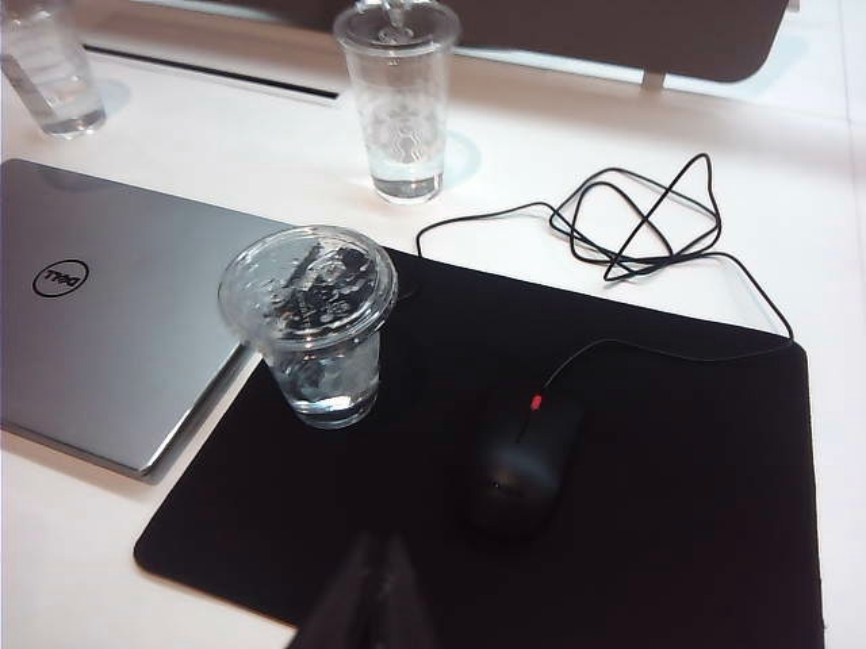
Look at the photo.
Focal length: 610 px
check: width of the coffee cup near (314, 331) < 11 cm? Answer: yes
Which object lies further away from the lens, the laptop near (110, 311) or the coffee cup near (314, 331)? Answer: the laptop
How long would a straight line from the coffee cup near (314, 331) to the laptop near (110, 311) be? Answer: approx. 22.0 cm
